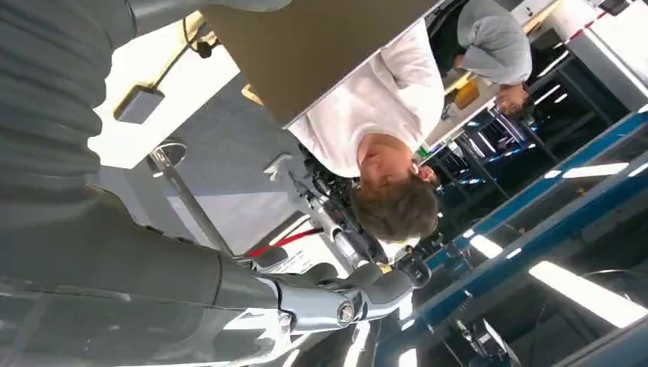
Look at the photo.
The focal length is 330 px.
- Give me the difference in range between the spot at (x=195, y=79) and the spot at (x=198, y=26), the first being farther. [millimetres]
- 91 mm
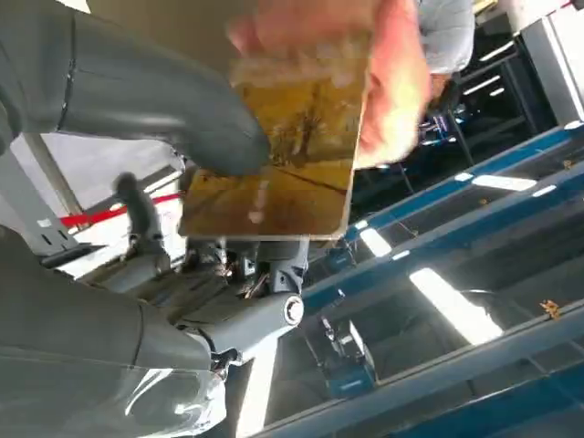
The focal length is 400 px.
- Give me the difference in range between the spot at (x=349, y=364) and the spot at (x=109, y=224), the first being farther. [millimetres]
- 325 mm
